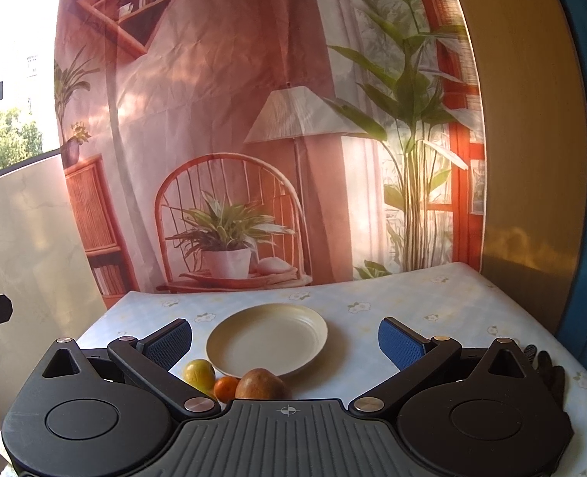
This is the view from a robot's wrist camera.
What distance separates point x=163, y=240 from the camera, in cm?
75.9 centimeters
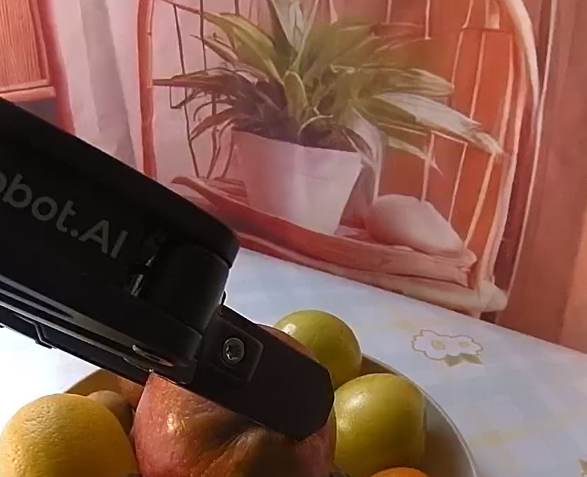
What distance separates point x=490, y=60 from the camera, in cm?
37.6 centimeters
